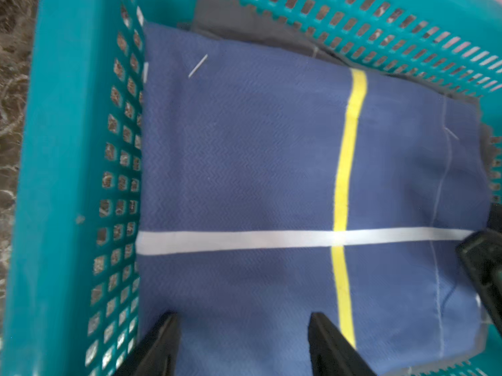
[request] In the gripper's own frame, what is the left/right and up/down move toward the teal plastic lattice-sided basket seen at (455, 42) in cm? Answer in JSON. Positive means right and up.
[reply] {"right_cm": 12.7, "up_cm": 10.5}
[request] how far till the fingertips are even with the teal plastic lattice-sided basket
(in cm) Answer in JSON.
[reply] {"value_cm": 9.8}
